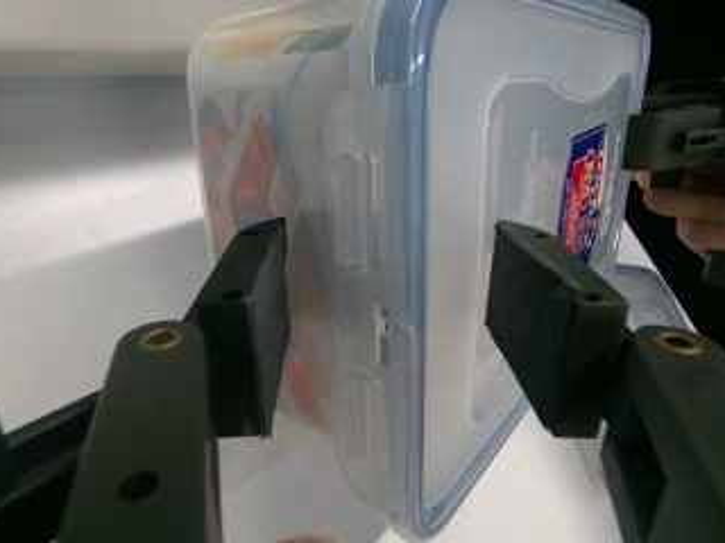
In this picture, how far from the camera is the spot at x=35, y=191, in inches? 5.9 in
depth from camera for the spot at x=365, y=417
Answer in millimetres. 128 mm
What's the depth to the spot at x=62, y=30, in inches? 6.5 in
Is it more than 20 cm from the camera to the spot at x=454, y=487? no
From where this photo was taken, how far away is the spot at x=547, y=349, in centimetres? 9.0 cm
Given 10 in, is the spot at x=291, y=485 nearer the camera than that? yes
